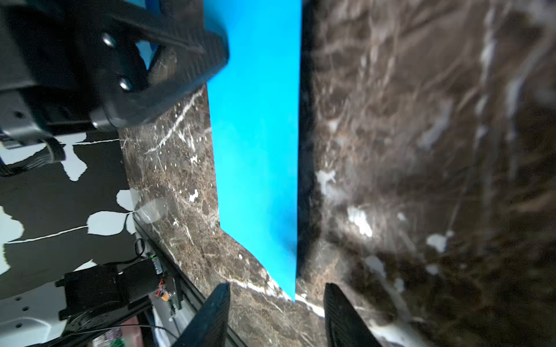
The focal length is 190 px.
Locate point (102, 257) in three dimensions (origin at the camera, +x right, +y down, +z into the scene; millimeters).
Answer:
(-507, 218, 571)

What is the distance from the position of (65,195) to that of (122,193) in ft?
0.396

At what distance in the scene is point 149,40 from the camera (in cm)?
10.9

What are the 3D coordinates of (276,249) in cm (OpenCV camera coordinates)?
(0.1, 4.5, 13.1)

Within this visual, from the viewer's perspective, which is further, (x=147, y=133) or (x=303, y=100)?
(x=147, y=133)

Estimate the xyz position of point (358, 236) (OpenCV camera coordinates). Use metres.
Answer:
(0.040, 0.026, 0.093)

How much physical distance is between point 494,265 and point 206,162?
192 millimetres

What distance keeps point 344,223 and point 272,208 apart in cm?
4.7

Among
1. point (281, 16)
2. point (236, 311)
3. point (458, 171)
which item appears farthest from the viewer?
point (236, 311)

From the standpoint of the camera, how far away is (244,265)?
175 mm

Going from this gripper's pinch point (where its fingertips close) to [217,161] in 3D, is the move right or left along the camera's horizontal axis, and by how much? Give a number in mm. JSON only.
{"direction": "left", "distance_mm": 49}

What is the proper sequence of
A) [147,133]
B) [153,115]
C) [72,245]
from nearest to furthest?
[153,115] → [147,133] → [72,245]

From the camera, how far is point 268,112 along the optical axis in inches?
4.45

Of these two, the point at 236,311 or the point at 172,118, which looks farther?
the point at 172,118

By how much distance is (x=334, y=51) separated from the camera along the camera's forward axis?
0.085 m

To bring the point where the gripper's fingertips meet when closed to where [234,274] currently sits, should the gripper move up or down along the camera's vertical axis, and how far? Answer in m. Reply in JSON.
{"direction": "down", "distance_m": 0.038}

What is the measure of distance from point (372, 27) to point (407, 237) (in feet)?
0.254

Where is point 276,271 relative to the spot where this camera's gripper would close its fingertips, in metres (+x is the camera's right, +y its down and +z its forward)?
(0.001, 0.010, 0.040)

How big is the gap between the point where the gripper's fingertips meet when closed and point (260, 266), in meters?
0.065

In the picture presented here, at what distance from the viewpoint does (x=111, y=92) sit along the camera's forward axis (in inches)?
3.93

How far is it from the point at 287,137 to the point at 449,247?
0.260ft

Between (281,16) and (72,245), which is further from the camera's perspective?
(72,245)

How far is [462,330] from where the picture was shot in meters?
0.071

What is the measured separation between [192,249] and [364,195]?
0.252 meters

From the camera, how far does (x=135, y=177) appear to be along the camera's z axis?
46.5cm

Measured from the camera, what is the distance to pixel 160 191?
327 mm

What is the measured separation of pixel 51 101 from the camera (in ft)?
0.305
